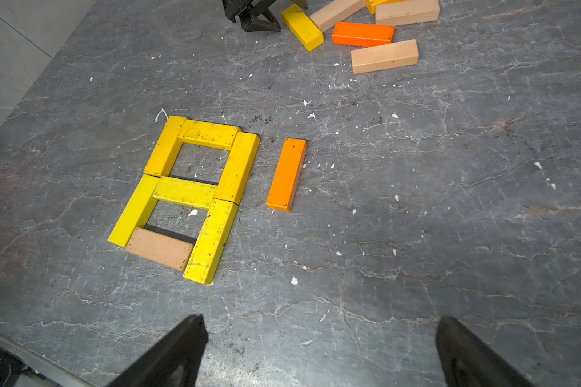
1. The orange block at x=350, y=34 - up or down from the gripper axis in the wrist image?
up
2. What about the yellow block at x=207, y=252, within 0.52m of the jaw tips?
yes
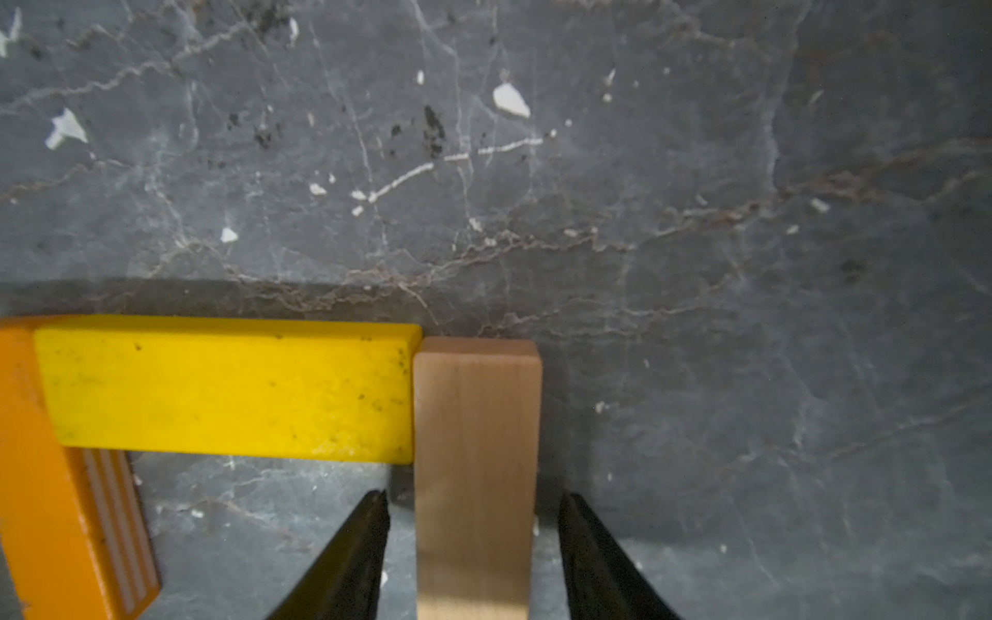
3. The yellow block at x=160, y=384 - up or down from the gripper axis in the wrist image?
up
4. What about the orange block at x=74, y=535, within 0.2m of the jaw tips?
yes
